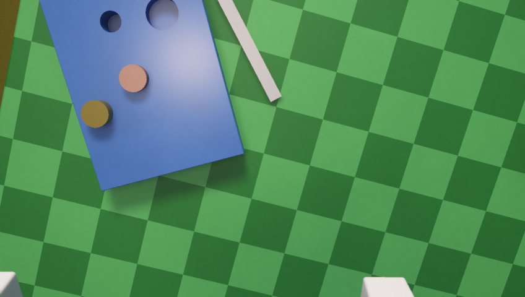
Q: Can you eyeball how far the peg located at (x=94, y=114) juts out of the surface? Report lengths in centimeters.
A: 1.1 centimeters
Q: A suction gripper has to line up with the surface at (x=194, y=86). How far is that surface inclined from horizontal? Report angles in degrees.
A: 0 deg
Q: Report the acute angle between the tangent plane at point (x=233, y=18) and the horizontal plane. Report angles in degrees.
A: 1 deg
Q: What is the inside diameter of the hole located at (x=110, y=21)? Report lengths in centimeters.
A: 1.6 centimeters
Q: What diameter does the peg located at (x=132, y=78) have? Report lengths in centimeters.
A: 2.0 centimeters
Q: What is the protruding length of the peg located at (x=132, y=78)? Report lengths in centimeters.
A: 0.8 centimeters
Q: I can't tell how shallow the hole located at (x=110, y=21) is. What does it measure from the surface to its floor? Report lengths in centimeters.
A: 1.9 centimeters
